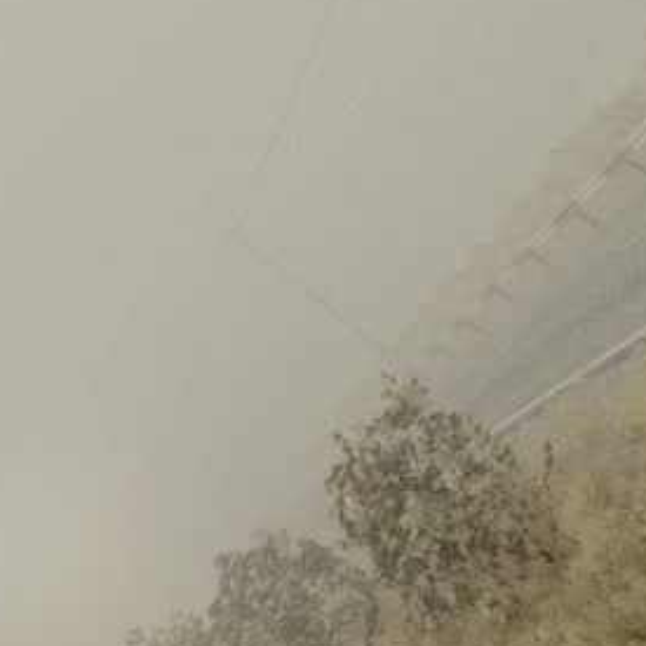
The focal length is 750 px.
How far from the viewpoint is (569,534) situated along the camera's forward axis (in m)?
9.59

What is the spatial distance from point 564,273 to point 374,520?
1189cm

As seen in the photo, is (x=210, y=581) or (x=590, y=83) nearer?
(x=590, y=83)

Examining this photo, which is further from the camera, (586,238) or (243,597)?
(586,238)

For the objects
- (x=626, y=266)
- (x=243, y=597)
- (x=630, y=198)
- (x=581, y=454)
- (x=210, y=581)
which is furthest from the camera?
(x=210, y=581)

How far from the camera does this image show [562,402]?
13.9 metres

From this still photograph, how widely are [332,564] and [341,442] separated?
16.9 ft

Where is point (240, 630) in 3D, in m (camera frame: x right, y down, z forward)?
(-1.58, 5.71, 13.61)

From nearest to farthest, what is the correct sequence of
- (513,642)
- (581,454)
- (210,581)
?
(513,642)
(581,454)
(210,581)

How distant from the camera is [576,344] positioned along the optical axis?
1502cm

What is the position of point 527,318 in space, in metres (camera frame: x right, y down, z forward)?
(4.77, -0.03, 20.31)

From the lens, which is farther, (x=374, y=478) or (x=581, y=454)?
(x=581, y=454)

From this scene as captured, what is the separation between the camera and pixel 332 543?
24.8m

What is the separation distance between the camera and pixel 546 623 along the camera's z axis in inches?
355

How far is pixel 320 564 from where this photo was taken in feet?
46.5

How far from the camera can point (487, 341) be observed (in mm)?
23395

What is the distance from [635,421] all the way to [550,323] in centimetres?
807

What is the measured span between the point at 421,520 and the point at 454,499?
1.33m

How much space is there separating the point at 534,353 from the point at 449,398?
550cm

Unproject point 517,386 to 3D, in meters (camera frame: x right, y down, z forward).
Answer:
(3.78, 1.38, 16.74)
